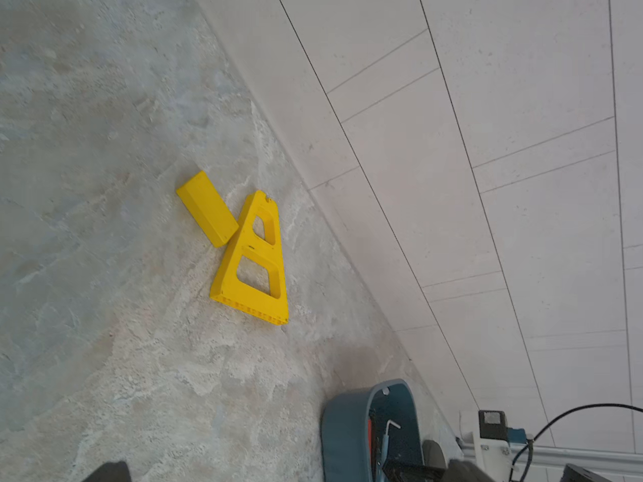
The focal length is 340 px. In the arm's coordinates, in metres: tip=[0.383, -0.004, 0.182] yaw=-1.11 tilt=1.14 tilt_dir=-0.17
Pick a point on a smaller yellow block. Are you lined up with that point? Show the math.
Smaller yellow block: at (197, 193)
Spot straight below the gripper: (54, 444)
Gap right in the picture: about 0.063 m
Gap up in the picture: about 0.182 m
Picture right, in the arm's axes = (cos(yaw), sin(yaw)) = (cos(-1.11), sin(-1.11)) = (0.445, -0.896)
Picture up, in the arm's axes = (-sin(yaw), cos(yaw)) = (0.896, 0.445)
Move = gap right * picture right + gap up * picture up = 0.063 * (0.445, -0.896) + 0.182 * (0.896, 0.445) = (0.191, 0.025) m
New position = tip + move = (0.383, -0.004) + (0.191, 0.025) = (0.574, 0.021) m
Length of the move = sqrt(0.191^2 + 0.025^2) = 0.193 m
Lined up (within 0.02 m)? 0.193 >= 0.02, so no
